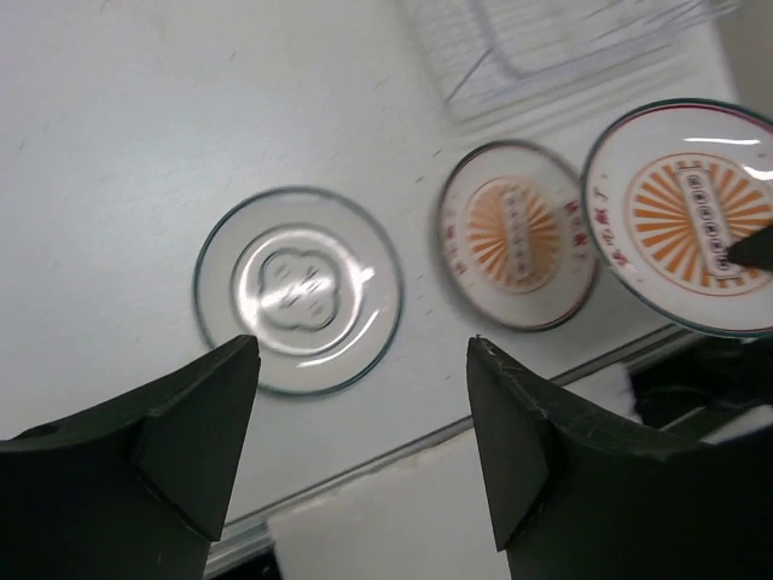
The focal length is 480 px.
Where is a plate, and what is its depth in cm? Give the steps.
Position in the image: (298, 268)
Edges: (219, 221), (381, 355)
Size in the image = sqrt((381 - 219)**2 + (355 - 221)**2) = 210 px
Physical size ~ 18.6 cm
Depth = focal length * physical size / size in the image = 480 * 18.6 / 210 = 42.5 cm
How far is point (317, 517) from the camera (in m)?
0.403
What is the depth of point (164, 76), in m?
0.401
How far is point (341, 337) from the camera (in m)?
0.430
